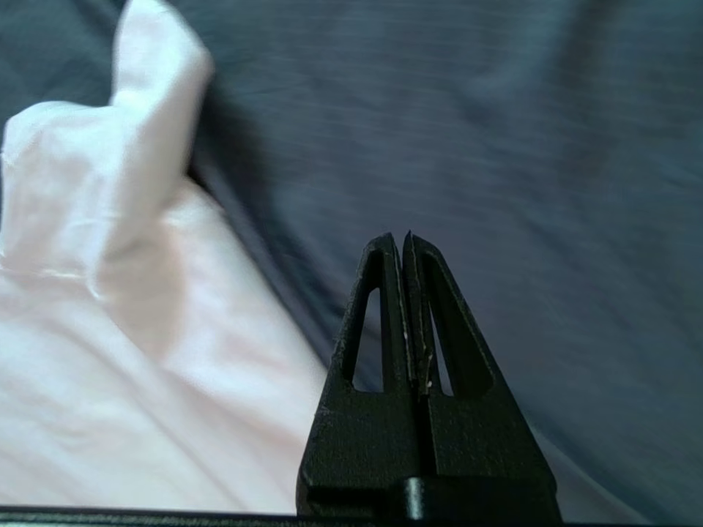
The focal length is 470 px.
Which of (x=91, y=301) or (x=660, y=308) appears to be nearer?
(x=660, y=308)

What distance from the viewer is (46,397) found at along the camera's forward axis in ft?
0.96

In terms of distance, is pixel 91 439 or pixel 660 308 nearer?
pixel 660 308

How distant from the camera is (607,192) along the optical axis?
0.595ft

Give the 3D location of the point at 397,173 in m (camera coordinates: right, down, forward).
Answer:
(0.021, -0.041, 0.214)

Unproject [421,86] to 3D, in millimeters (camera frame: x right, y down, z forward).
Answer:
(31, -78, 207)

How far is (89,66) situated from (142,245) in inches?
5.17

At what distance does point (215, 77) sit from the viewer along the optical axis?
252mm

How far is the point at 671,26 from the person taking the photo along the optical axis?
168 millimetres

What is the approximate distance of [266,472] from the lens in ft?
0.79

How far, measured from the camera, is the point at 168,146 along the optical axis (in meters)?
0.23

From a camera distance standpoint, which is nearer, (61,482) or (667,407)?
(667,407)

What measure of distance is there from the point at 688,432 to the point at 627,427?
21mm

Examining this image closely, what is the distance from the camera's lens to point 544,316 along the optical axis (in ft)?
0.64

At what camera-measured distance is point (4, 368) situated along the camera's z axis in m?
0.31

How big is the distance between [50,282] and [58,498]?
0.470 ft

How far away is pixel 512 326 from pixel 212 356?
0.14 metres

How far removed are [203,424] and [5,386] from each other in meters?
0.16

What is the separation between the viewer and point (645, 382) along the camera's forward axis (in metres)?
0.18

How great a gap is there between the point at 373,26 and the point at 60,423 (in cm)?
29.1

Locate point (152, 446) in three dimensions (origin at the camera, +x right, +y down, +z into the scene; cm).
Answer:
(-11.0, 10.1, 26.0)
